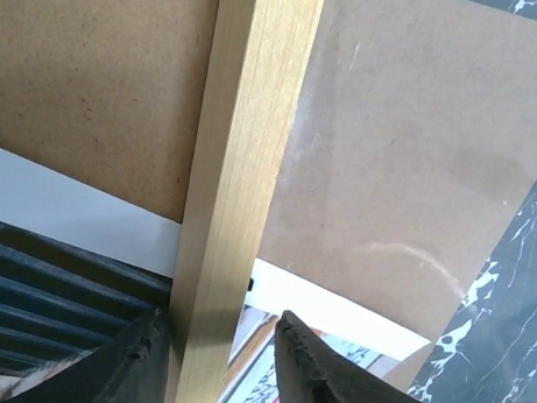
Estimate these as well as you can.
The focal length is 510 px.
Gripper pointing at the plain brown backing board near (49, 58) with under 4 centimeters of offset from its axis? Write 1 for yes and 0 for no.

0

Left or right of the claw is the wood strip near (271, 0)?

Right, as far as I can tell.

fingertips to the plain brown backing board near (49, 58), forward component along the tool axis only? Roughly is fine.

The plain brown backing board near (49, 58): 1 centimeter.

